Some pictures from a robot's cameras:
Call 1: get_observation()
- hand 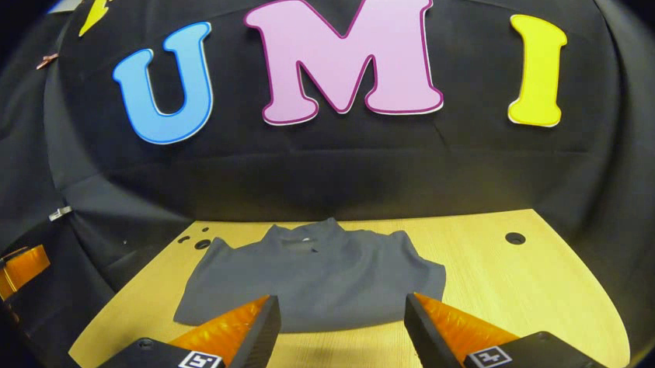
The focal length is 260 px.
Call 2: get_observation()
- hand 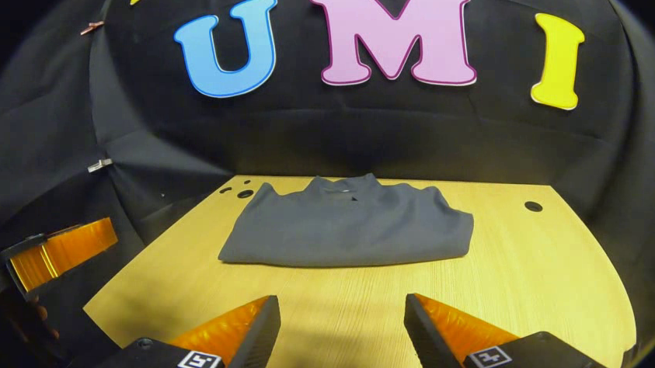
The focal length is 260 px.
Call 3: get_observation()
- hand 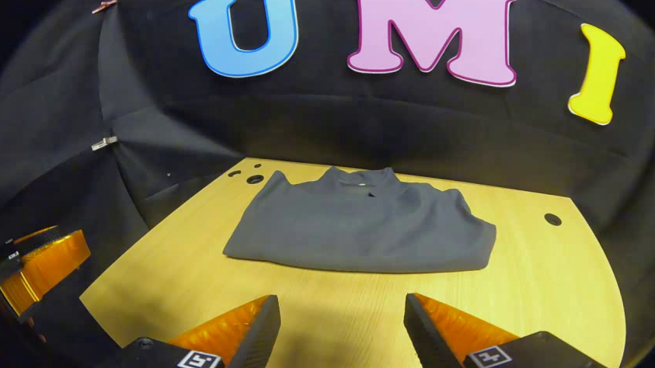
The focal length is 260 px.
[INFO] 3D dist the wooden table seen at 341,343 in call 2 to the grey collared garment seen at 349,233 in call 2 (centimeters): 26.8
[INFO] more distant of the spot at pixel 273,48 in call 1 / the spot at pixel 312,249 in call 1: spot at pixel 312,249 in call 1
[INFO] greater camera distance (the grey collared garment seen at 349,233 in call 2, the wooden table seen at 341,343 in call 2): grey collared garment
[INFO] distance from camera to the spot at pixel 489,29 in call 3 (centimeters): 32.9
